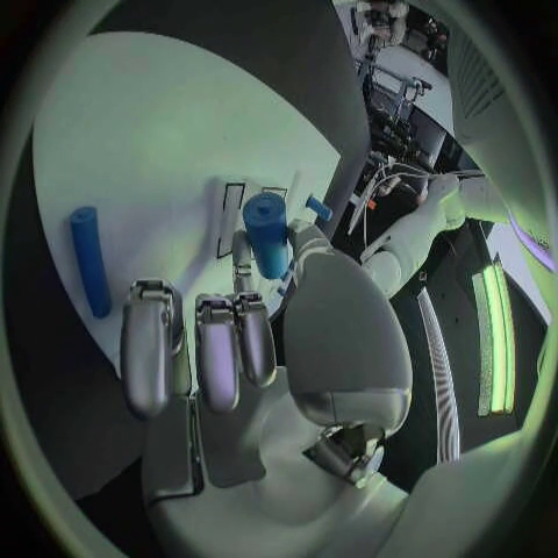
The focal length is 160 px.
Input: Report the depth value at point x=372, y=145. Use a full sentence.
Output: The camera is separated from point x=372, y=145 by 0.496 metres.
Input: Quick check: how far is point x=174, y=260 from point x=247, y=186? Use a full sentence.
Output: From point x=174, y=260 to point x=247, y=186 it is 0.076 metres.
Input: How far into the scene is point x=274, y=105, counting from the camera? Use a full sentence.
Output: Seen from the camera, point x=274, y=105 lies at a depth of 0.102 metres.
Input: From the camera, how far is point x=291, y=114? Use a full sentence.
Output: The distance between the lens and point x=291, y=114 is 0.122 metres.
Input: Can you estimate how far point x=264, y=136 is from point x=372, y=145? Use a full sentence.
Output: The real-world distance between point x=372, y=145 and point x=264, y=136 is approximately 0.672 metres.
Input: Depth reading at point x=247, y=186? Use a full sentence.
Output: Looking through the camera, point x=247, y=186 is about 0.118 metres away.
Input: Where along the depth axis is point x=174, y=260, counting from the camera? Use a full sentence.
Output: From the lens, point x=174, y=260 is about 0.109 metres away.
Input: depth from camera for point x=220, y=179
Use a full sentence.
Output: The depth of point x=220, y=179 is 0.107 metres.
